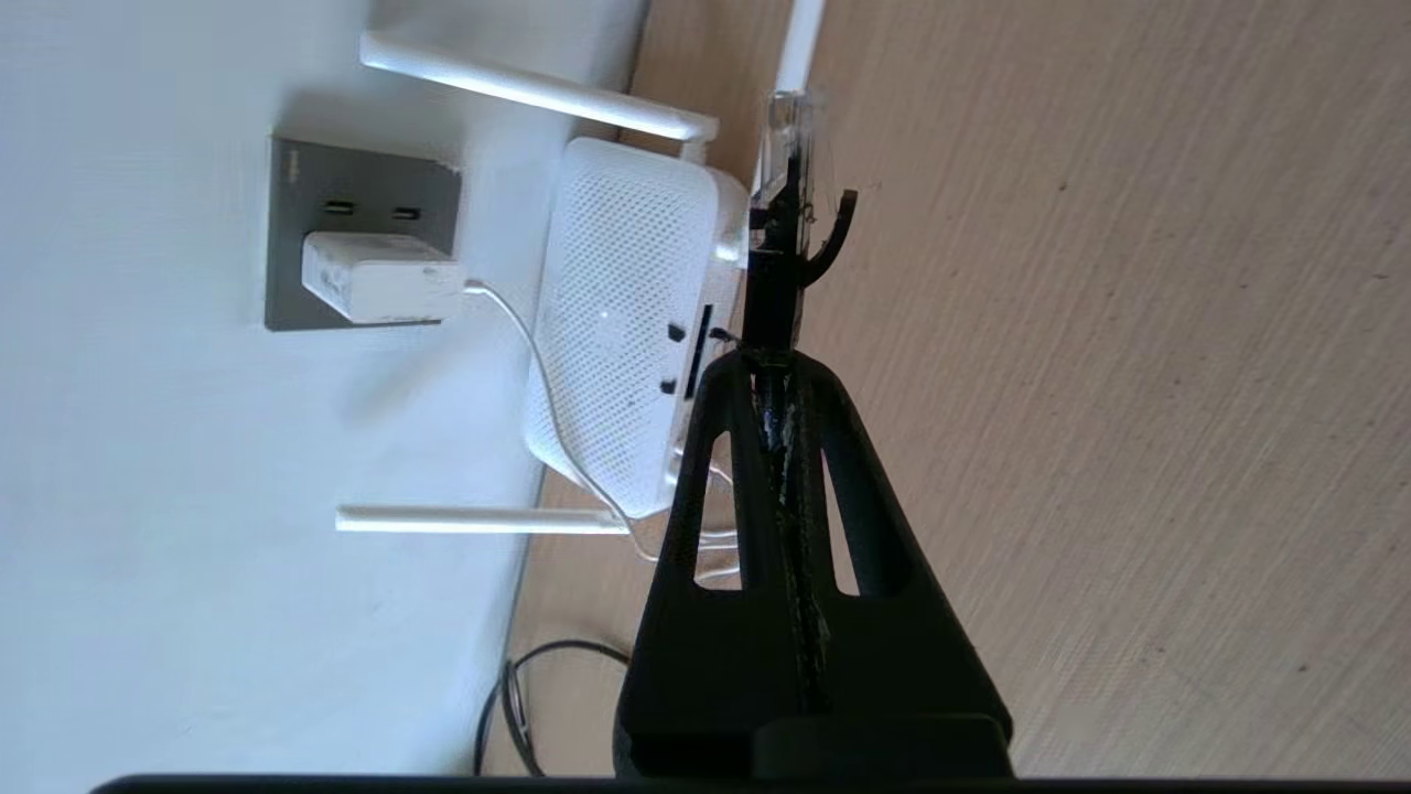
Give the depth of the router relative to the camera.

Its depth is about 39 cm.

The adapter length?

Probably 7 cm.

Distance of the wall socket from the lens?

Maybe 32 cm.

